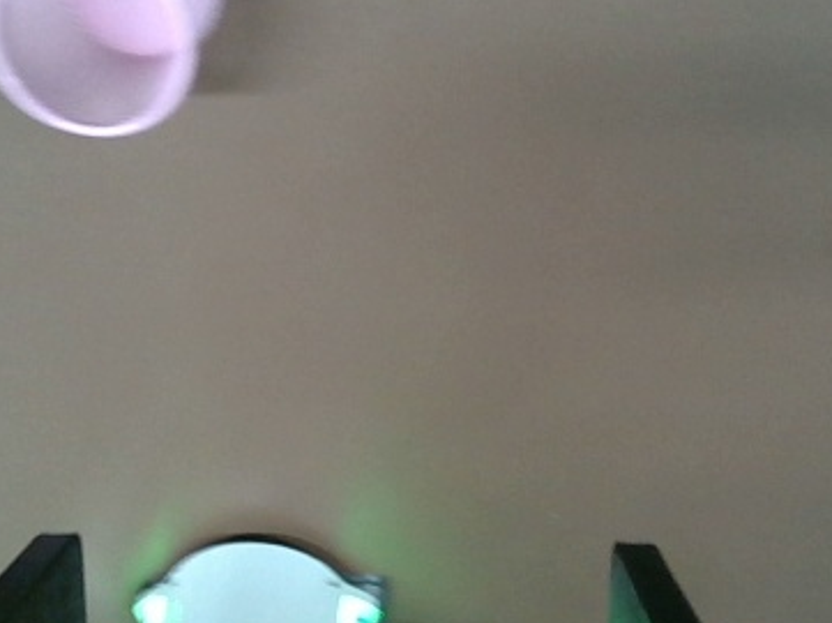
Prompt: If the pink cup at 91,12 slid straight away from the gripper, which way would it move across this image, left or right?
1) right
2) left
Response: 2)

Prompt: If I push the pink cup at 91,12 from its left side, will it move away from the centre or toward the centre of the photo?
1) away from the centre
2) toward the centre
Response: 2)

